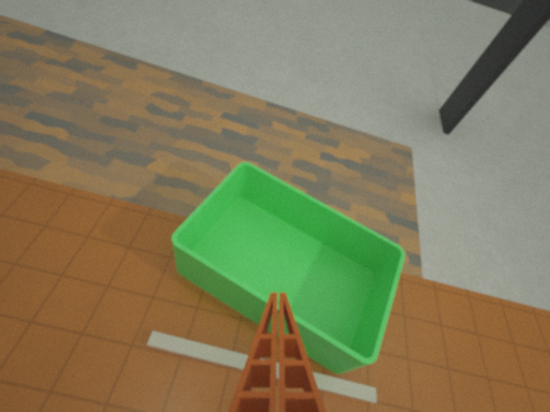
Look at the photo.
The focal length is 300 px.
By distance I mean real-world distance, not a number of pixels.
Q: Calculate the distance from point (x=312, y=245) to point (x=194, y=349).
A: ~6 inches
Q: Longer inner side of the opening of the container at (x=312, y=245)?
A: ~7 inches
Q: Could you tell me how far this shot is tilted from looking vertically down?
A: ~37 deg
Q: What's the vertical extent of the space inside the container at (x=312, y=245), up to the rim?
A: ~2 inches
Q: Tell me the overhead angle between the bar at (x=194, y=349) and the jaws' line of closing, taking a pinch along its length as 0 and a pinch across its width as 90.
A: ~10 deg
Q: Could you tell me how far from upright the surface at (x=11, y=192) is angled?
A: ~90 deg
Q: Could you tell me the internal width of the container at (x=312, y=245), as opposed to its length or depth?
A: ~4 inches
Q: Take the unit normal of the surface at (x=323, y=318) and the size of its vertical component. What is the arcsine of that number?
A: ~90 deg
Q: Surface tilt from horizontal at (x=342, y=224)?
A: ~89 deg
